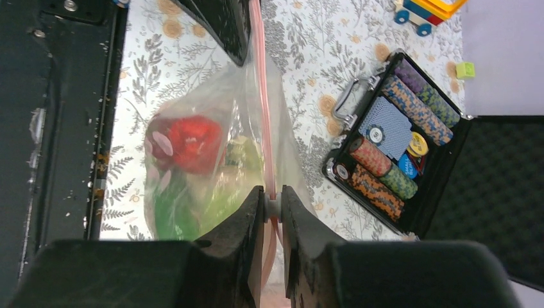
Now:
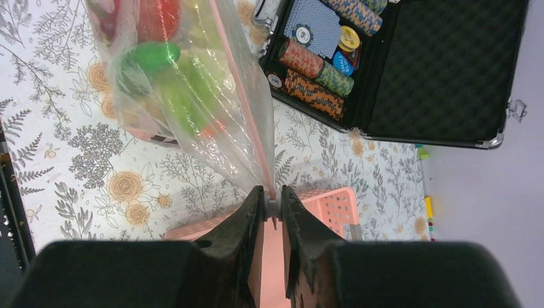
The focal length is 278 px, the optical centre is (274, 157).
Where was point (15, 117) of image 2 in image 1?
[119, 161]
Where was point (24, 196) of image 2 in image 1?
[102, 231]
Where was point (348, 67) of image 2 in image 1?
[412, 170]
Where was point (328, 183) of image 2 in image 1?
hidden
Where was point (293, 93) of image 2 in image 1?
[357, 187]
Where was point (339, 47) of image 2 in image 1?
[406, 150]
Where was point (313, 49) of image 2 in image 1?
[382, 149]
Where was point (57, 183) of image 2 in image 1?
[131, 226]
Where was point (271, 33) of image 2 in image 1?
[348, 129]
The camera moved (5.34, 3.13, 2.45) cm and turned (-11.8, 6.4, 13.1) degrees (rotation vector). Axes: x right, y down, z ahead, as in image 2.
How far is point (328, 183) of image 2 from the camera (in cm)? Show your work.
In image 1: hidden, so can't triangulate
Depth ≈ 52.3 cm
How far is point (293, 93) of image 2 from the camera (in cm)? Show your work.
In image 1: (357, 187)
Lens distortion: small
With the camera's turn undone = (357, 187) rotated by (11.8, -6.4, -13.1) degrees = (323, 114)
Disparity in x = 323 - 293 = 30 px
Pixels from centre = 323 - 274 = 49 px
Depth = (focal length * move right - pixels from centre * move ahead) / disparity = (278 * 5.34 - 49 * 2.45) / 30 = (1484.52 - 120.05) / 30 = 1364.47 / 30 = 45.5 cm
